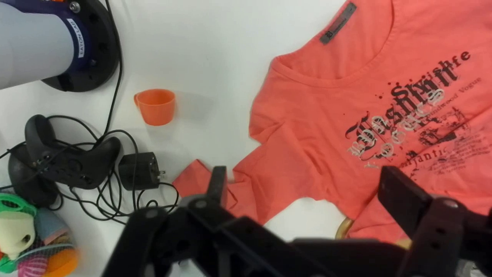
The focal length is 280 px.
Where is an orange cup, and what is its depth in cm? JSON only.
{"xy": [155, 107], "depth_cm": 41.5}
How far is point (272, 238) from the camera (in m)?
0.088
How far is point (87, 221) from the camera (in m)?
0.569
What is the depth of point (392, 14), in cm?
40.0
